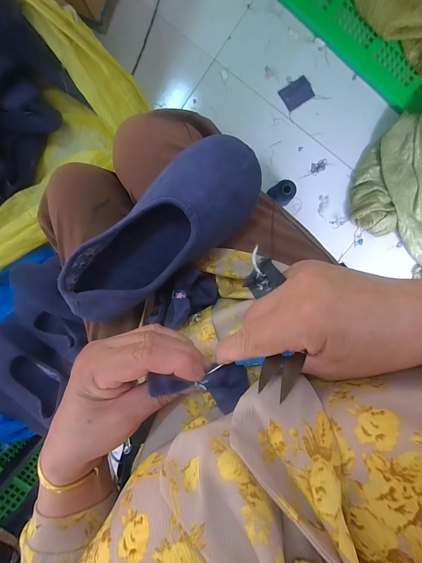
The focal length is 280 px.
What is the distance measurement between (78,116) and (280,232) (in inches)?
29.84

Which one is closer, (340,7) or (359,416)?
(359,416)

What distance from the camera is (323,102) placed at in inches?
29.43

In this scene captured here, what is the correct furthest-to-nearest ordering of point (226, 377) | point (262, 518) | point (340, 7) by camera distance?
point (340, 7), point (226, 377), point (262, 518)

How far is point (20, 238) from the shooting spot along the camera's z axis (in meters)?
0.612

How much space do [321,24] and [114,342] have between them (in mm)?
938

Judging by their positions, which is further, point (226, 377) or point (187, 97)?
point (187, 97)

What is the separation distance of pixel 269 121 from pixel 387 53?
338mm

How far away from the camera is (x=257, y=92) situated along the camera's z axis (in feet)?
2.442

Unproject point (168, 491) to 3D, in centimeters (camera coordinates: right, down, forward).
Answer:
(-2.4, 11.7, 15.4)

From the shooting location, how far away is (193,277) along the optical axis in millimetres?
313

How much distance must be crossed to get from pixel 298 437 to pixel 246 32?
93.3 centimetres

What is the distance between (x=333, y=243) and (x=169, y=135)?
63.1 centimetres

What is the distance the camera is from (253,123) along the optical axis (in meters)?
0.754

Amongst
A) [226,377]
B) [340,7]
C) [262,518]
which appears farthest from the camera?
[340,7]

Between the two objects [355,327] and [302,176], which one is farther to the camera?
[302,176]

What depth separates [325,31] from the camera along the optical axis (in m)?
0.713

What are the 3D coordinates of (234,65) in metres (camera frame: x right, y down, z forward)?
(0.064, -0.574, 0.733)

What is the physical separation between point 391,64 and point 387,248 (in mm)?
479

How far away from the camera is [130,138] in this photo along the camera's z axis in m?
0.334

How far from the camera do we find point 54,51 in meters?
0.632

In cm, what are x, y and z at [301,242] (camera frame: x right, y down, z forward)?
(10.8, -4.6, 32.9)

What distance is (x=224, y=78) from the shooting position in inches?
28.99
